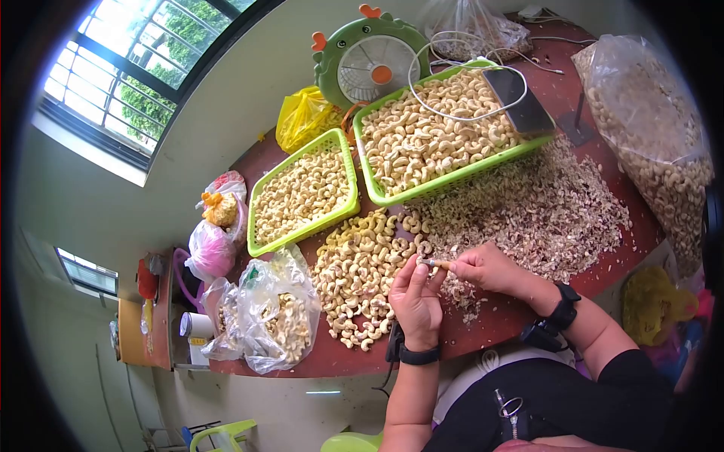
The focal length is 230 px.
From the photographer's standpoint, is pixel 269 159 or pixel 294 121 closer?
pixel 294 121

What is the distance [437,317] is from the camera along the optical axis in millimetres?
305

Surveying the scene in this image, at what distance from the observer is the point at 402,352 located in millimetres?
311

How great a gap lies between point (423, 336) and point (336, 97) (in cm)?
48.6

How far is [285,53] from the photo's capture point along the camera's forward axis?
1.701 metres

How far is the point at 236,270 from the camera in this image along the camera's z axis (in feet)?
2.225

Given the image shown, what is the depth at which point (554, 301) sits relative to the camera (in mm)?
223

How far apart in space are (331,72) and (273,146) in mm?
514

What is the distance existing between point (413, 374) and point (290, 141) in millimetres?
631

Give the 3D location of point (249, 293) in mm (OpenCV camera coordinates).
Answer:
(-246, 116, 426)

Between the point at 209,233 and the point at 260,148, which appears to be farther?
the point at 260,148

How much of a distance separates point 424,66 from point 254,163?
0.744 m

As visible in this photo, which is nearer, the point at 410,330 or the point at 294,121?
the point at 410,330

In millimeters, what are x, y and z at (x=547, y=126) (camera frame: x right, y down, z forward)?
(273, -169, 244)

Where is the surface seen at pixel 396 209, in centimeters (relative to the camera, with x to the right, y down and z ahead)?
(5.5, -5.6, 46.0)

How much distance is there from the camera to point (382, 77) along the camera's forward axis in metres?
0.415

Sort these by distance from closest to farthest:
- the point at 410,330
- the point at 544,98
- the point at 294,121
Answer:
the point at 410,330
the point at 544,98
the point at 294,121

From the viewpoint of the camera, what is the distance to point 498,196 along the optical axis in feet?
1.128

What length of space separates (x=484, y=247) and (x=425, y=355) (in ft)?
0.570

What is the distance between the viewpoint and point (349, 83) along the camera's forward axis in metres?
0.517

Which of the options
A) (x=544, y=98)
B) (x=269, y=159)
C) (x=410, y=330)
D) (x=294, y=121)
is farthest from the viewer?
(x=269, y=159)

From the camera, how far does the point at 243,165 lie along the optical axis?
891 millimetres

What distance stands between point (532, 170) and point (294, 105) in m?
0.621
